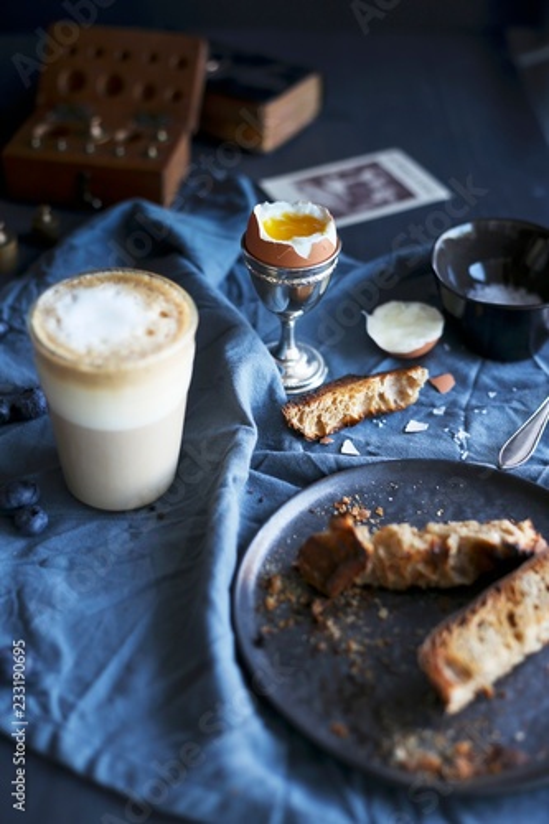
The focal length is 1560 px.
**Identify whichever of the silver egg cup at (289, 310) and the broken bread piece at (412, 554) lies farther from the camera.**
The silver egg cup is the farther one.

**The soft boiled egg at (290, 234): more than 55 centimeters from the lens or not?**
yes

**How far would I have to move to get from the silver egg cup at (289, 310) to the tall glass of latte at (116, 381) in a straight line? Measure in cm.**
~14.5 centimeters

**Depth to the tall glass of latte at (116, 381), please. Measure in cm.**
Estimated at 67.2 centimeters.

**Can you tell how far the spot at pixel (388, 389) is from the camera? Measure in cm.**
It's roughly 78.2 centimeters from the lens.

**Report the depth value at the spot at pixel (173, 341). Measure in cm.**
It's roughly 68.3 centimeters from the lens.

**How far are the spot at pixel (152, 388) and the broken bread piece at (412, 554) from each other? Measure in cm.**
13.5 centimeters

